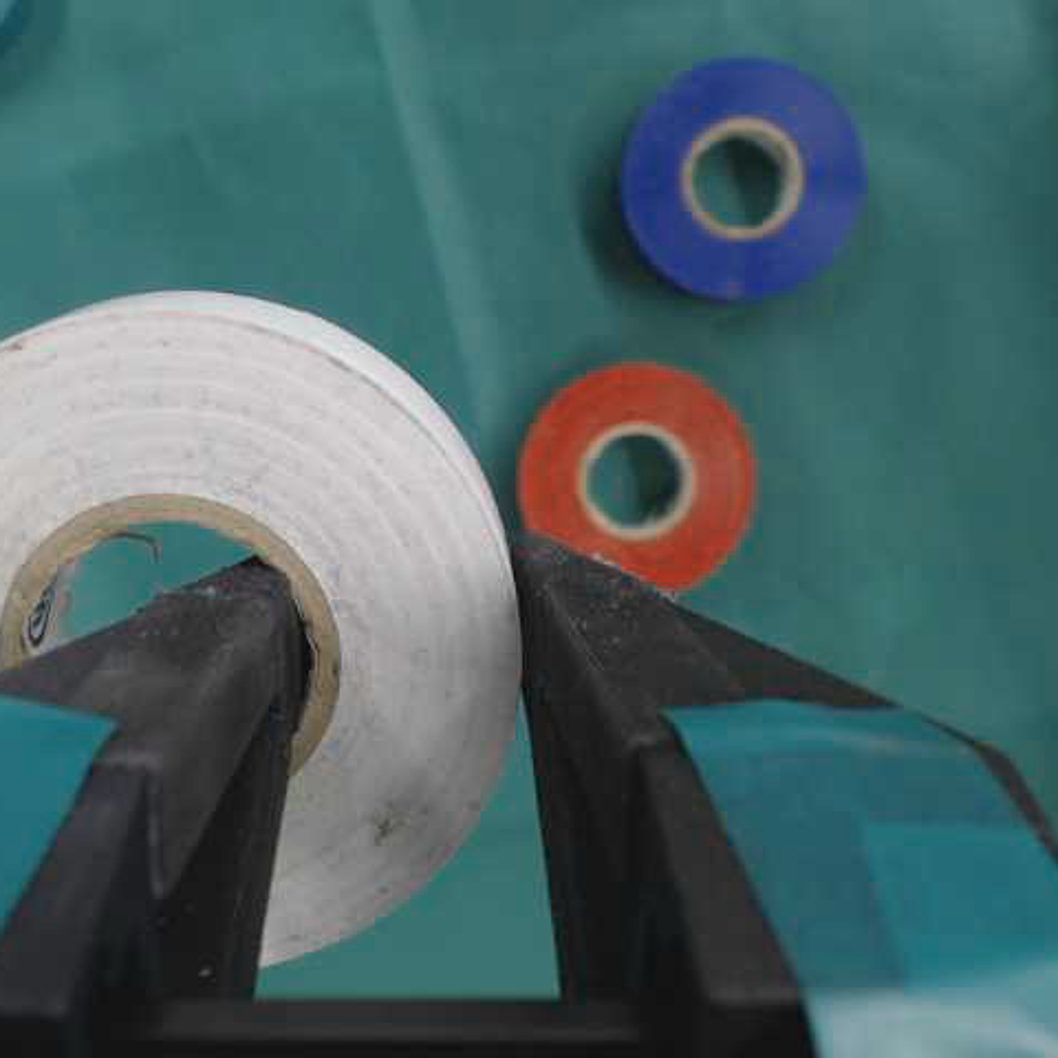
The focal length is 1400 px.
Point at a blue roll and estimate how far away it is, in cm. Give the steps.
Location: (754, 100)
Edges: (656, 266), (829, 93)
Span in pixels = sqrt((829 - 656)^2 + (266 - 93)^2) = 245 px
Real span: about 7.6 cm
Depth = focal length * real span / span in pixels = 1400 * 7.6 / 245 = 43.4 cm
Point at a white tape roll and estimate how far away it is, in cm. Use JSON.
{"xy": [230, 413], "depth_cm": 14.1}
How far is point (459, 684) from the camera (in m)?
0.154
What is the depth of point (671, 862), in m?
0.085
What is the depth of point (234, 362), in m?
0.139
